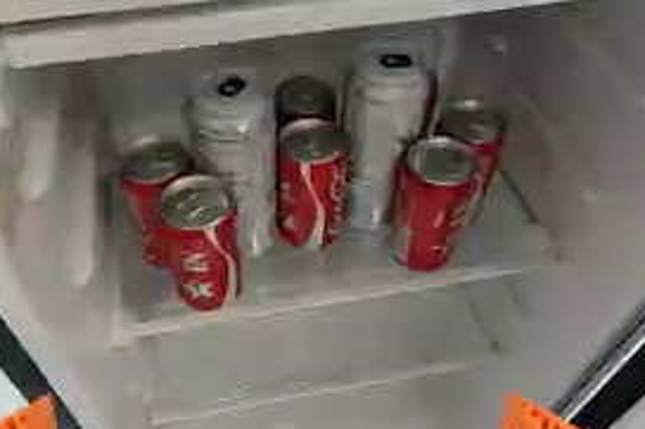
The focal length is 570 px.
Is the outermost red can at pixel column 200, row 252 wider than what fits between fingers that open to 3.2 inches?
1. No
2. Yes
1

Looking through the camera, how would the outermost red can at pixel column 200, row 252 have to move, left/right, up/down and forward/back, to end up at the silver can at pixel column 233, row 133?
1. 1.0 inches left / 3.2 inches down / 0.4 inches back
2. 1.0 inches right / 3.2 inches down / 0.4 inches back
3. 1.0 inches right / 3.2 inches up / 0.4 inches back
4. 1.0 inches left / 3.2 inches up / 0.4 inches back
3

